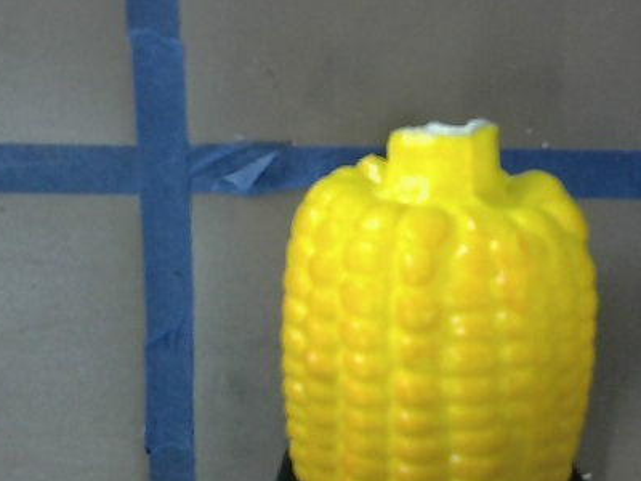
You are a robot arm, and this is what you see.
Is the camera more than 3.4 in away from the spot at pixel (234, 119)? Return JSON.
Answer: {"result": true}
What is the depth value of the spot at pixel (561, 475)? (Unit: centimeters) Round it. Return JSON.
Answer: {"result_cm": 11}
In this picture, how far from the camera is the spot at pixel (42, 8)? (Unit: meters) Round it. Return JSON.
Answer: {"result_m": 0.14}
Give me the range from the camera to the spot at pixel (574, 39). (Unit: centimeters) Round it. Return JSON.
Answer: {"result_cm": 14}
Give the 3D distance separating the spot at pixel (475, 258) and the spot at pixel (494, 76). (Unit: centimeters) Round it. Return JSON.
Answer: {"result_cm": 6}
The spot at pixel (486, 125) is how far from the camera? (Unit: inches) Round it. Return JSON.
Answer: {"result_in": 4}
